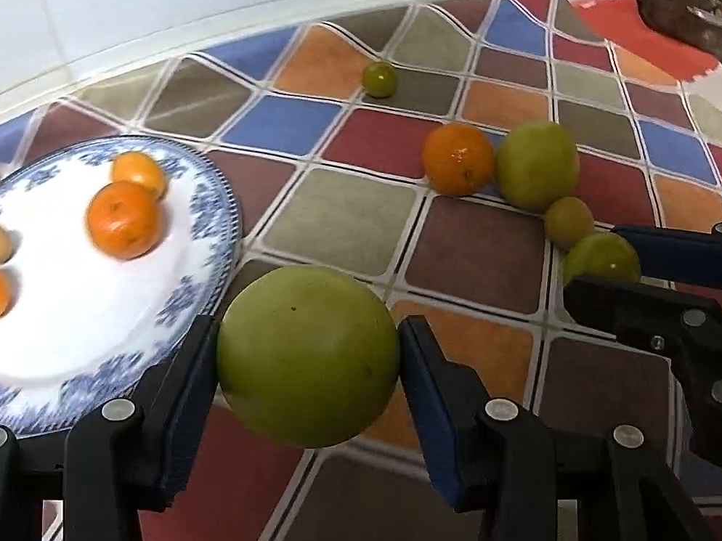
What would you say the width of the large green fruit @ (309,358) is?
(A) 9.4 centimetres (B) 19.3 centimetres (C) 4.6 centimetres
C

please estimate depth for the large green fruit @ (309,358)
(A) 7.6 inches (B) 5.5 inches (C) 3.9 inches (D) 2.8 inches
C

